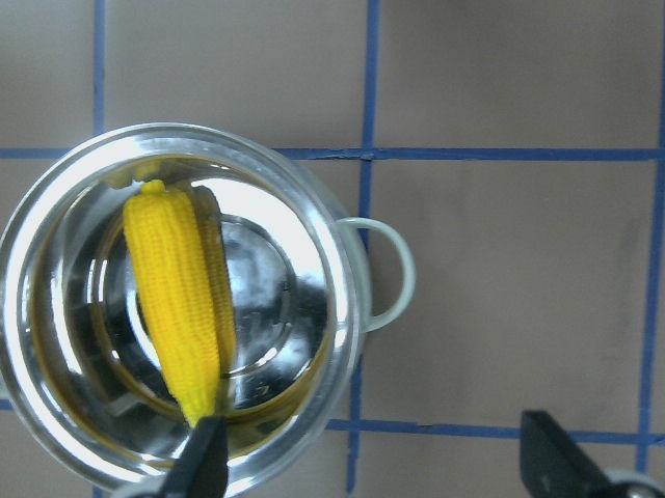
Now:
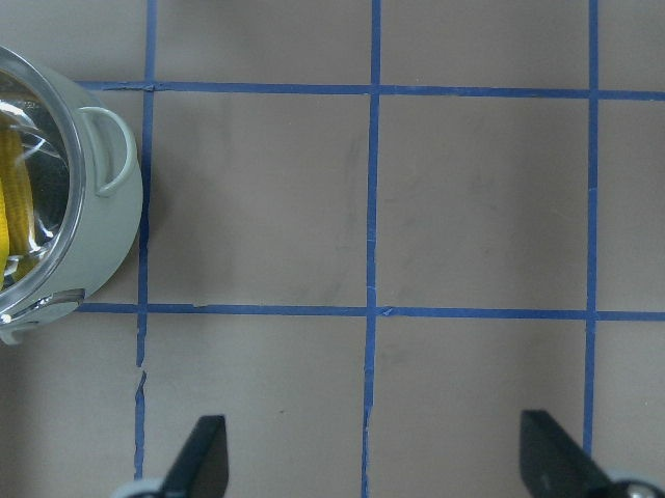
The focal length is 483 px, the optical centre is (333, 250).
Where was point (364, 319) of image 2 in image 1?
[632, 448]
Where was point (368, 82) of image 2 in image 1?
[654, 145]
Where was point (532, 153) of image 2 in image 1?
out of view
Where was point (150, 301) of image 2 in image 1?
[363, 417]
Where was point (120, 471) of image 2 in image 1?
out of view
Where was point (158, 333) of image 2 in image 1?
[371, 455]
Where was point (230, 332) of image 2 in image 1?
[461, 458]
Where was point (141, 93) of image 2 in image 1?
[358, 164]
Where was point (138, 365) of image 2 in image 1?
[348, 492]
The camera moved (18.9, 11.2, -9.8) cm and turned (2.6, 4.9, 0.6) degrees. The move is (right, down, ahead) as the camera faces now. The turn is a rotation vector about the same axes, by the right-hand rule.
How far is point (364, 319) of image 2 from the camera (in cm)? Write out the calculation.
Match in image 1: (632, 448)
Lens distortion: small
With the camera's turn undone = (632, 448) rotated by (-2.6, -4.9, -0.6) degrees = (585, 461)
Shift in x = 585 - 364 = 221 px
Pixels from centre = 585 - 333 = 252 px
Depth = (focal length * move right - pixels from centre * move ahead) / shift = (483 * 18.9 - 252 * (-9.8)) / 221 = (9128.7 - (-2469.6)) / 221 = 11598.3 / 221 = 52.5 cm
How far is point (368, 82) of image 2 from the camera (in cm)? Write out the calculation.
Match in image 1: (654, 145)
Lens distortion: small
With the camera's turn undone = (654, 145) rotated by (-2.6, -4.9, -0.6) degrees = (594, 169)
Shift in x = 594 - 368 = 226 px
Pixels from centre = 594 - 333 = 261 px
Depth = (focal length * move right - pixels from centre * move ahead) / shift = (483 * 18.9 - 261 * (-9.8)) / 226 = (9128.7 - (-2557.8)) / 226 = 11686.5 / 226 = 51.7 cm
